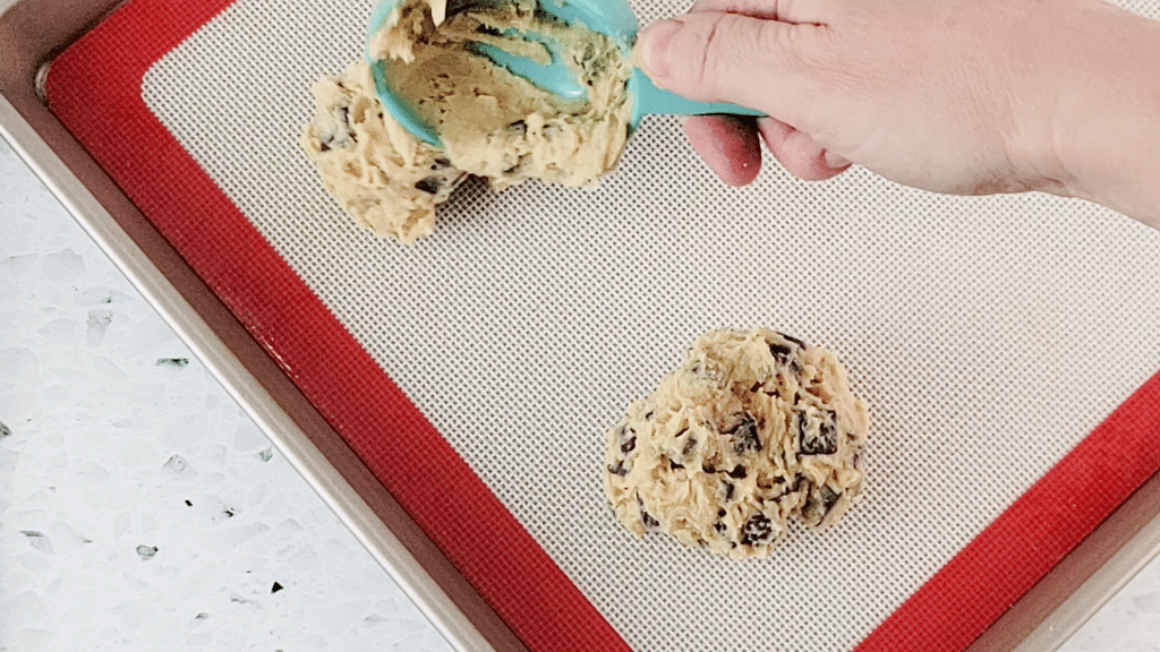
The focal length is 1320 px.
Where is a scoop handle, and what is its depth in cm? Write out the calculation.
Position in the image: (674, 101)
Endpoints: (630, 91), (764, 117)
Apparent size = √((764 − 630)² + (117 − 91)²) = 136 px
Real size ≈ 3.8 cm
Depth = focal length × real size / apparent size = 1320 × 3.8 / 136 = 36.9 cm
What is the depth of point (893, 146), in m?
0.33
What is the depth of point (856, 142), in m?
0.34
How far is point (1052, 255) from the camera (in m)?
0.44
